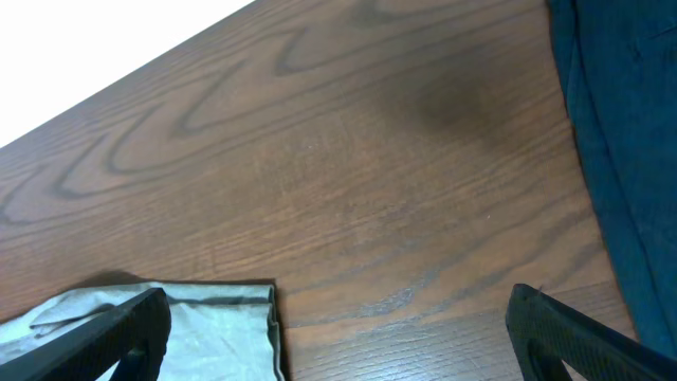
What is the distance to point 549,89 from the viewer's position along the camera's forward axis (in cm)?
24.7

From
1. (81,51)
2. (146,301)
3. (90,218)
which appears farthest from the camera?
(90,218)

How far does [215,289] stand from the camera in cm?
31.9

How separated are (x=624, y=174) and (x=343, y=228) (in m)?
0.196

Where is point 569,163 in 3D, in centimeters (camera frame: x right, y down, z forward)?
(16.1, -1.8, 23.4)

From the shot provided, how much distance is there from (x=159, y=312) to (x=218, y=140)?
27.9 centimetres

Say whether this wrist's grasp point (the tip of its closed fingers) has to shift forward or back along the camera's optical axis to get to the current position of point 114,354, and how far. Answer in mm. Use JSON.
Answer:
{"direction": "back", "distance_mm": 19}

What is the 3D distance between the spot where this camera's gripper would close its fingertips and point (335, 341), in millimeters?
195

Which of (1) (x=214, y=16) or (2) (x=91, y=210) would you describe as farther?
(2) (x=91, y=210)

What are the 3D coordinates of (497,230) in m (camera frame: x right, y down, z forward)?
(0.115, 0.029, 0.243)

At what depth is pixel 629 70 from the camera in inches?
8.92

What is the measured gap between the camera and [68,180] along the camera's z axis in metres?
0.424

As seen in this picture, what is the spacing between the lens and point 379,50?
0.991 feet

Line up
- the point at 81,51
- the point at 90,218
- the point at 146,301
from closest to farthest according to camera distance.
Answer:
the point at 146,301 → the point at 81,51 → the point at 90,218

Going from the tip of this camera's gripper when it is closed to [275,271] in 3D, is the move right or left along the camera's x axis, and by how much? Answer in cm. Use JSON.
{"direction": "left", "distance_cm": 5.2}

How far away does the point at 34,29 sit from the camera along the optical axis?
31.9 centimetres

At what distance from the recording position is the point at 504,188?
0.247 meters

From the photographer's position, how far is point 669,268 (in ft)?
0.663

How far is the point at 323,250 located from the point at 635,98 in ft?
0.798

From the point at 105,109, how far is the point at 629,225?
0.528m

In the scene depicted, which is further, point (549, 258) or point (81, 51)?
point (81, 51)

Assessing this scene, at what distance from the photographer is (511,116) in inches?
9.97

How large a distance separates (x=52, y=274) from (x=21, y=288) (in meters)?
0.057

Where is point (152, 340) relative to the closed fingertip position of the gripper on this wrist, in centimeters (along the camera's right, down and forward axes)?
(-4.8, 0.5, -0.5)

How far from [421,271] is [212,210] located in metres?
0.206

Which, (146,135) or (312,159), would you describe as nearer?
(312,159)

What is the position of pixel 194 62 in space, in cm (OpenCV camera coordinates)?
(-15.7, -14.0, 38.0)
